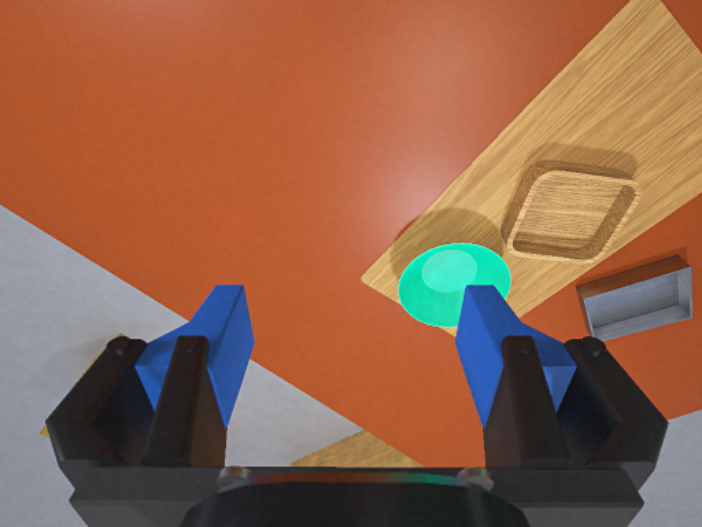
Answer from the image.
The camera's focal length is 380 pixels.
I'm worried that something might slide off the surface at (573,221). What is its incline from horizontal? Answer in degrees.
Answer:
0 degrees
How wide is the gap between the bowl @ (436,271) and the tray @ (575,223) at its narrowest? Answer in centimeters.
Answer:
1.3 cm
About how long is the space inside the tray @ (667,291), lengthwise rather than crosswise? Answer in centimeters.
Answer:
10.5 cm
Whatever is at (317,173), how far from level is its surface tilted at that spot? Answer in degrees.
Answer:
0 degrees
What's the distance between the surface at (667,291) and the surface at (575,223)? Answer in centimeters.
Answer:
17.1 cm
